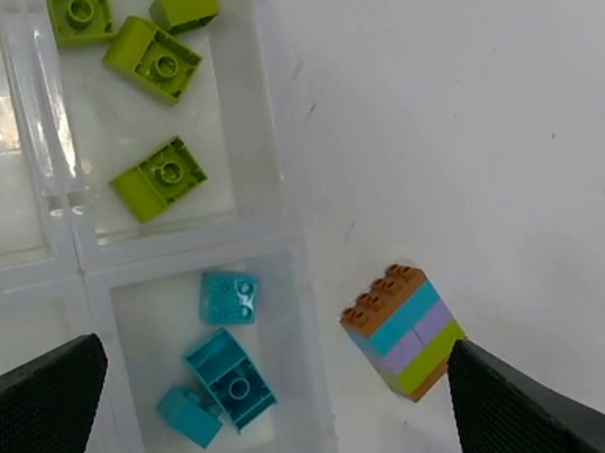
**Suppose the small teal brick at (x=191, y=414) slid a tiny bit left within the picture. Would its on-screen distance from the orange brick at (x=388, y=292) grow?
(A) yes
(B) no**
(A) yes

**If this image were shown on a transparent display and viewed from its front, is the small teal brick at (x=191, y=414) to the right or left of the orange brick at (x=388, y=292)?
(A) left
(B) right**
(A) left

